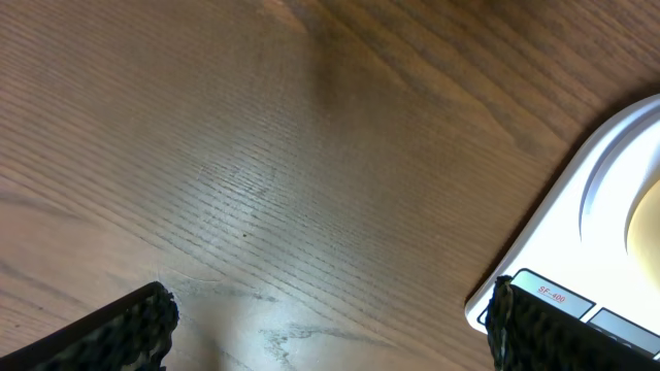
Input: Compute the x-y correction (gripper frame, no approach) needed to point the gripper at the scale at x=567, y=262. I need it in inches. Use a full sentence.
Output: The in-plane displacement from the gripper axis to the scale at x=567, y=262 amounts to 6.5 inches to the right and 3.0 inches down.
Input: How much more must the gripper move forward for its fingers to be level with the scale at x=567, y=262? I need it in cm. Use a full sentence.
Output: The remaining forward travel before the fingers are even with the scale at x=567, y=262 is 11.4 centimetres.
